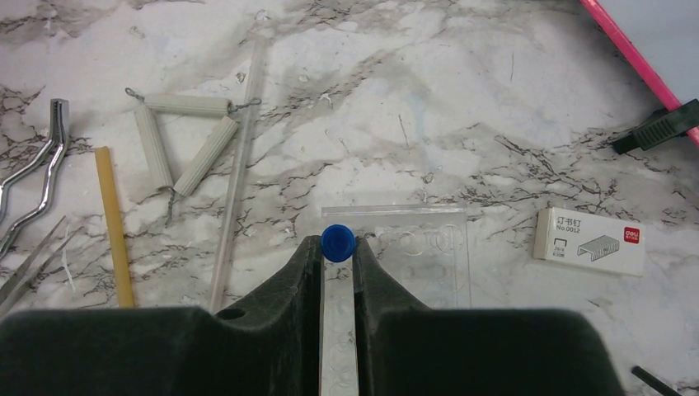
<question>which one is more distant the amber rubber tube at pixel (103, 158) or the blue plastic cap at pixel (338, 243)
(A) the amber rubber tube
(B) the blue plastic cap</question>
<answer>(A)</answer>
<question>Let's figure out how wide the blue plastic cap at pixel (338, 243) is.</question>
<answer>1.3 cm</answer>
